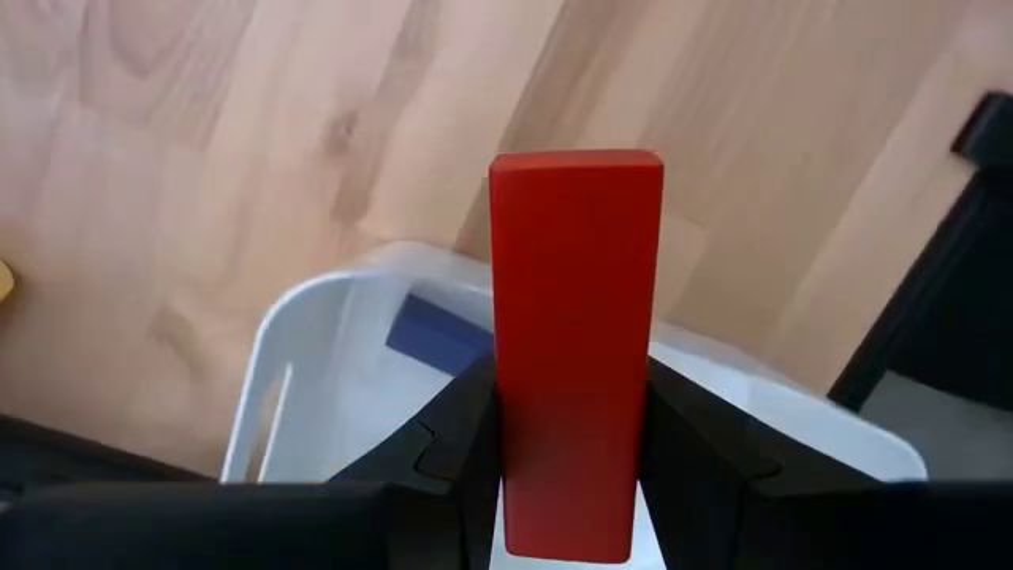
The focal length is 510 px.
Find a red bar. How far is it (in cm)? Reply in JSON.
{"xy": [573, 285], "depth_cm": 7.7}
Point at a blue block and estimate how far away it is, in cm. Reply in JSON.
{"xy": [436, 334], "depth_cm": 20.2}
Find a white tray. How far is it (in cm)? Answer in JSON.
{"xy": [303, 357], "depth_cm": 20.0}
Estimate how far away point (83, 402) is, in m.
0.203
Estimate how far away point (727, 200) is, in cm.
20.3
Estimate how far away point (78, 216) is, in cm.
18.3
